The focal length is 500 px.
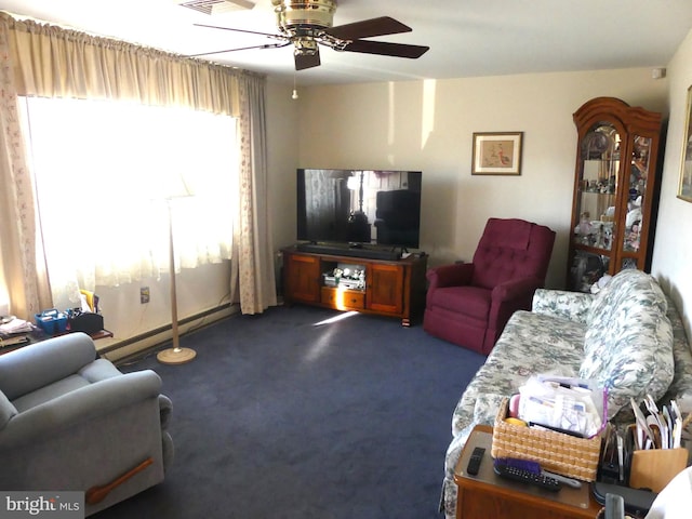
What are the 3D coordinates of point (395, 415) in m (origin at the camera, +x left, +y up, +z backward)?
(-0.30, -0.94, -2.99)

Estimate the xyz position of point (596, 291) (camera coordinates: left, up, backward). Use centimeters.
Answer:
(-190, -24, -376)

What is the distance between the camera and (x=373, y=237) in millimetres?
4934

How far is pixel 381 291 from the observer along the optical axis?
4734 mm

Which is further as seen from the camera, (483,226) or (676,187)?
(483,226)

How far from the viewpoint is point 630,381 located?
182 cm

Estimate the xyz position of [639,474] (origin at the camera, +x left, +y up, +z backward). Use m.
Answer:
(-0.90, -0.66, -1.52)

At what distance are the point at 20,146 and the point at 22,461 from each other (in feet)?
6.20

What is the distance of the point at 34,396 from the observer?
2338mm

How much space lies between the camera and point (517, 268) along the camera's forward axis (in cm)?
431

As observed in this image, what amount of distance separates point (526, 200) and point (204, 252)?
3.06 m

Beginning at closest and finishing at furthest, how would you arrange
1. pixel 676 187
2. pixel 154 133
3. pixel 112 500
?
pixel 112 500 → pixel 676 187 → pixel 154 133

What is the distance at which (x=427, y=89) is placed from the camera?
16.3 feet

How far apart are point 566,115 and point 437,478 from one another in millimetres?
3527

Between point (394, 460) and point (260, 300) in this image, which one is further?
point (260, 300)

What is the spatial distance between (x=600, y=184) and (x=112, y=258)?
3995 millimetres

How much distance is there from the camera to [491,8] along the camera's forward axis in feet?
8.39

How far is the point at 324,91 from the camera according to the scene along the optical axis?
17.9 ft

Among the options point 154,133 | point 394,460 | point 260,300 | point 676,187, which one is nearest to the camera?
point 394,460

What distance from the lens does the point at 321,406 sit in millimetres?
3096

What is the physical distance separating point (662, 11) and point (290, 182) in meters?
3.76

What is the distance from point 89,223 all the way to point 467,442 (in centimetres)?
292

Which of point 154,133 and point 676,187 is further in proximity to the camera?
point 154,133
